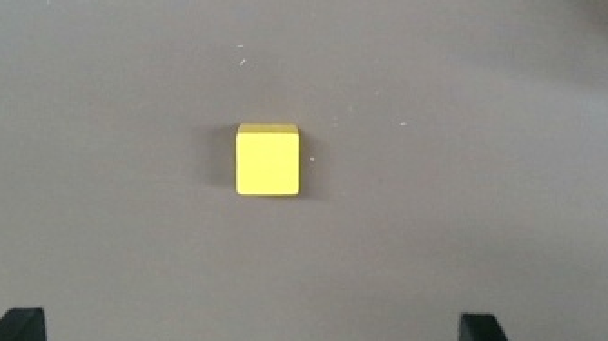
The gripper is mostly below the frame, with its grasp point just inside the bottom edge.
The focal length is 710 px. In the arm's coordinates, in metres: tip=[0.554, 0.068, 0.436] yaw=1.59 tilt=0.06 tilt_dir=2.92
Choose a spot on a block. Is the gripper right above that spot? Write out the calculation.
Block: at (269, 160)
Spot straight below the gripper: (281, 115)
Gap right in the image ≈ -0.010 m
Gap up in the image ≈ -0.030 m
Image right, in the arm's axes = (cos(yaw), sin(yaw)) = (cos(1.59), sin(1.59)) = (-0.019, 1.000)
Image up, in the arm's axes = (-sin(yaw), cos(yaw)) = (-1.000, -0.019)
Move = gap right · image right + gap up · image up = -0.010 · (-0.019, 1.000) + (-0.030) · (-1.000, -0.019) = (0.030, -0.009) m
Target = tip + move = (0.554, 0.068) + (0.030, -0.009) = (0.584, 0.059) m
Distance to move = √(0.030² + (-0.009)²) = 0.031 m
Lined up (within 0.02 m)? 0.031 ≥ 0.02, so no
